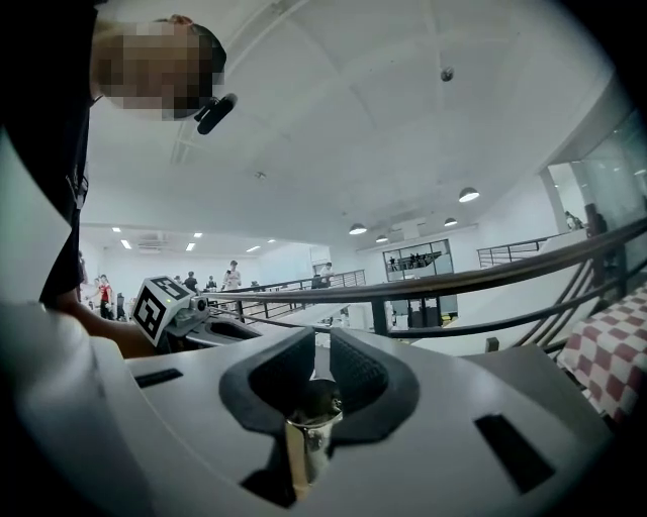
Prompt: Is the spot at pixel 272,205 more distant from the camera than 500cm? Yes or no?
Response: no

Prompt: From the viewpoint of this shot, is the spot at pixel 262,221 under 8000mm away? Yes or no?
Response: yes

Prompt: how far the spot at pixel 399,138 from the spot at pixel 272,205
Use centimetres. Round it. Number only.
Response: 328

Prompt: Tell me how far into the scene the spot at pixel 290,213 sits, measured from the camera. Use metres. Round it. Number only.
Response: 4.11

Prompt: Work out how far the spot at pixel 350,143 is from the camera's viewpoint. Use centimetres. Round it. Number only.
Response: 269

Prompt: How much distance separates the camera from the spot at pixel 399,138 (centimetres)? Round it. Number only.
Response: 250

